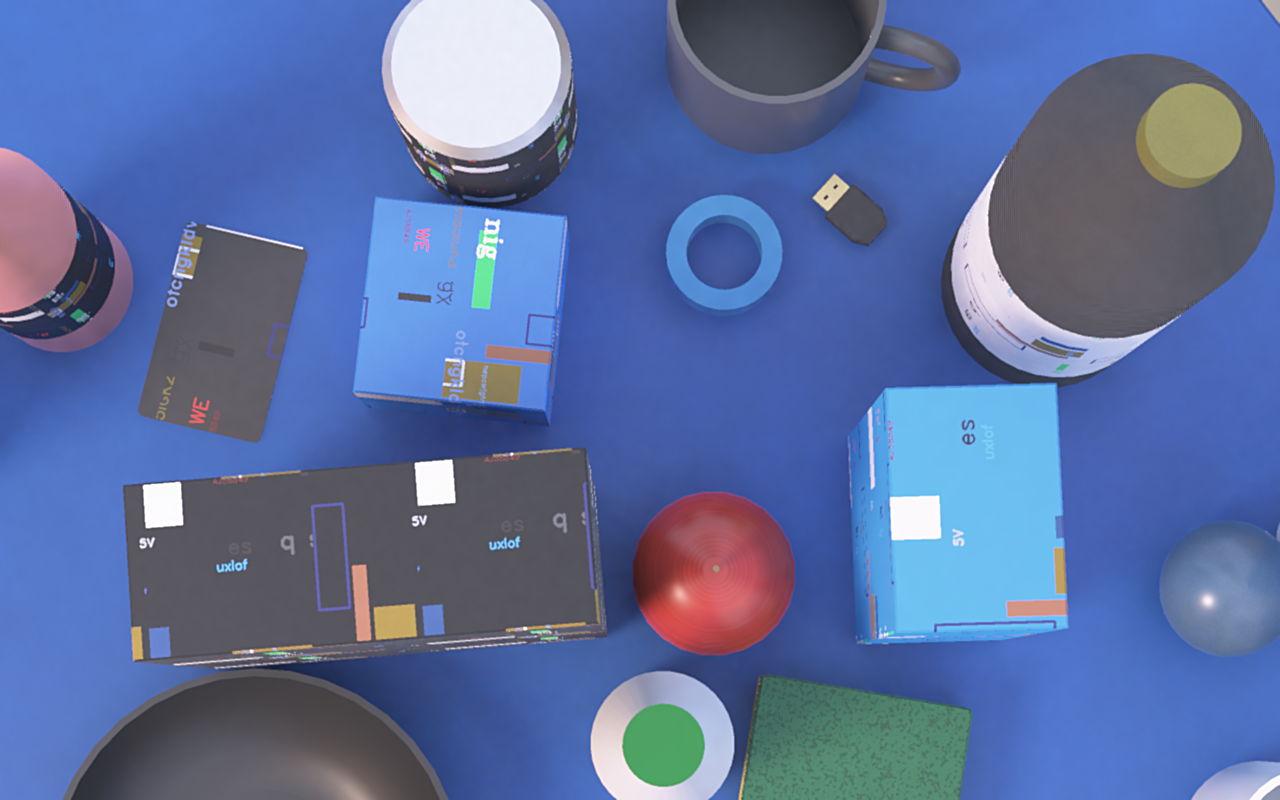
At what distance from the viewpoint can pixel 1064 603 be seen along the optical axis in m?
0.95

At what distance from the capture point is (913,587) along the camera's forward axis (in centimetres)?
94.9

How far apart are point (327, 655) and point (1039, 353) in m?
0.30

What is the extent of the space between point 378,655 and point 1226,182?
1.393ft

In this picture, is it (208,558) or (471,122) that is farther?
(471,122)

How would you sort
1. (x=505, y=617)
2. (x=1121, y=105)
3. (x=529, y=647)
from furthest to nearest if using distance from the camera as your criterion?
(x=529, y=647), (x=505, y=617), (x=1121, y=105)

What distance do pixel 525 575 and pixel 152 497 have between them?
13.3 centimetres

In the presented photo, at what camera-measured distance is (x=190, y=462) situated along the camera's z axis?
113.2cm

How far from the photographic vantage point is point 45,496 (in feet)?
3.71

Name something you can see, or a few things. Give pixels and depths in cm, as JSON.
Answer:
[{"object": "can", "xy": [482, 96], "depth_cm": 103.7}, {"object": "mug", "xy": [788, 65], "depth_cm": 114.7}]

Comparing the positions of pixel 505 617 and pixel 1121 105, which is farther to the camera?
pixel 505 617

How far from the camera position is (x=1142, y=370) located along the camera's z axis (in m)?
1.14

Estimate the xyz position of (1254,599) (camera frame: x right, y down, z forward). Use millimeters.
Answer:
(246, 80, 1070)

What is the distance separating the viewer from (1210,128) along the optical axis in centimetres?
83.1

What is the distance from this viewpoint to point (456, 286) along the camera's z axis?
1080mm

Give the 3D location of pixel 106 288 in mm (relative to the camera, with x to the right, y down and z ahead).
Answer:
(-218, -46, 1092)

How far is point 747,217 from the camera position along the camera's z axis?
3.688ft

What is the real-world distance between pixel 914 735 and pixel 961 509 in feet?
0.56
